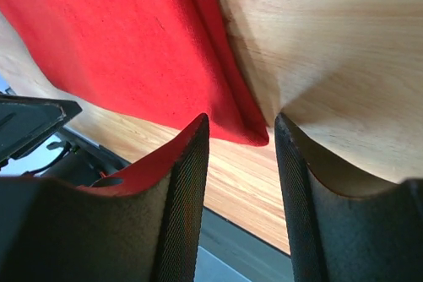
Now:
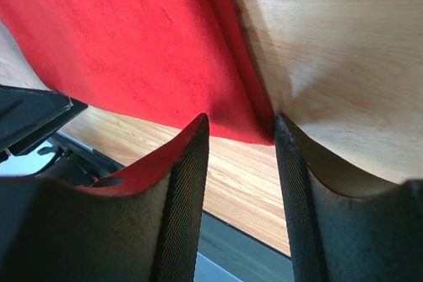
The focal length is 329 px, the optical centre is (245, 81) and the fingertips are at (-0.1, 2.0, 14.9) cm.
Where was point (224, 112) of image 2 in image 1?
[215, 115]
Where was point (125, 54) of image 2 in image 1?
[123, 58]
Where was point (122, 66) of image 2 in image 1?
[121, 69]
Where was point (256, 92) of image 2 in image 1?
[243, 97]
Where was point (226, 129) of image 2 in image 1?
[218, 131]
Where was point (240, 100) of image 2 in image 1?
[228, 104]
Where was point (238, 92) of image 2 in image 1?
[226, 96]
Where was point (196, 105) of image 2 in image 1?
[190, 107]
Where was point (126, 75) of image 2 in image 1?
[125, 78]
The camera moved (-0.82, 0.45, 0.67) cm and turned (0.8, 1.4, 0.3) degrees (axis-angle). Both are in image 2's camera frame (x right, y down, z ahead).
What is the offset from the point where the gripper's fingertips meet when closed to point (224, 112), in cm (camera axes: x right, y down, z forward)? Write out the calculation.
Match in image 1: (215, 115)
Lens distortion: small
Corrected for the turn = (215, 115) rotated by (-0.8, -1.4, -0.3) degrees = (207, 120)
Shift in x = 207 - 224 = -17 px
Pixels from centre = 207 - 245 = -38 px
Depth = (focal length * move right - pixels from centre * move ahead) / shift = (329 * (-0.82) - (-38) * 0.67) / (-17) = (-269.78 - (-25.46)) / (-17) = -244.32 / (-17) = 14.4 cm
Right of the camera = (x - centre x) * depth / focal length = (224 - 245) * 14.4 / 329 = -0.9 cm
Down from the camera = (y - centre y) * depth / focal length = (112 - 81) * 14.4 / 329 = 1.4 cm
From the fingertips = (right, down, depth) - fingertips = (-0.9, 1.4, 14.4) - (-0.1, 2.0, 14.9) = (-0.8, -0.6, -0.5) cm
Is that point where the fingertips would close? yes
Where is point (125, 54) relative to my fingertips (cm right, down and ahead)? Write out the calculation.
Match in image 1: (123, 58)
Lens distortion: small
Corrected for the turn = (123, 58) rotated by (-0.8, -1.4, -0.3) degrees = (114, 63)
Shift in x = 114 - 125 = -11 px
Pixels from centre = 114 - 245 = -131 px
Depth = (focal length * move right - pixels from centre * move ahead) / shift = (329 * (-0.82) - (-131) * 0.67) / (-11) = (-269.78 - (-87.77)) / (-11) = -182.01 / (-11) = 16.5 cm
Right of the camera = (x - centre x) * depth / focal length = (125 - 245) * 16.5 / 329 = -6.0 cm
Down from the camera = (y - centre y) * depth / focal length = (54 - 81) * 16.5 / 329 = -1.4 cm
From the fingertips = (right, down, depth) - fingertips = (-6.0, -1.4, 16.5) - (-0.1, 2.0, 14.9) = (-5.9, -3.4, 1.6) cm
Is that point where the fingertips would close? no
